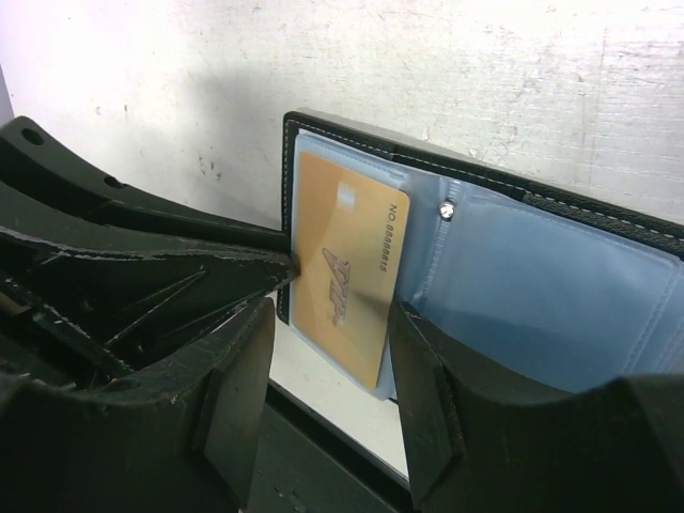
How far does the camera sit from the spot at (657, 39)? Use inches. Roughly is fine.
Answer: Approximately 4 inches.
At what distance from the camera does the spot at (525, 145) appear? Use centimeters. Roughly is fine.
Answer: Maybe 12 centimeters.
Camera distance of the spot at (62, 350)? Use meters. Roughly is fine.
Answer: Looks like 0.16 meters.
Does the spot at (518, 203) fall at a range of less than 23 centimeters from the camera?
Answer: Yes.
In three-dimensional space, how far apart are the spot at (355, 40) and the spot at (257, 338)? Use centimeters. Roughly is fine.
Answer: It comes to 11 centimeters.
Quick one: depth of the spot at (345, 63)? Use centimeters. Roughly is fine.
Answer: Estimated at 15 centimeters.
